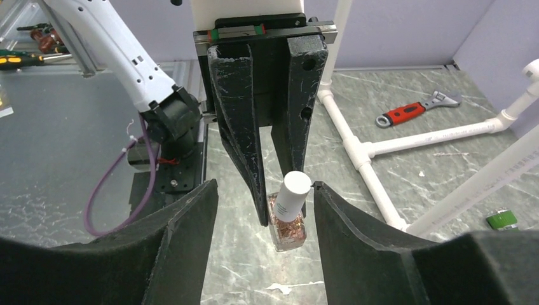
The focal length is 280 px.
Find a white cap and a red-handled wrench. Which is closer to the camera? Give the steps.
White cap: pixel (296, 184), depth ≈ 14.3 cm
Red-handled wrench: pixel (401, 114), depth ≈ 63.7 cm
Comparison: 14.3 < 63.7
Closer: white cap
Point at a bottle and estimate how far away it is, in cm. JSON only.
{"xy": [286, 200], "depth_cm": 14.9}
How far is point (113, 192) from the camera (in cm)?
50.2
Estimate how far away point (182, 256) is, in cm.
9.5
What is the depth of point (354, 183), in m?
0.539
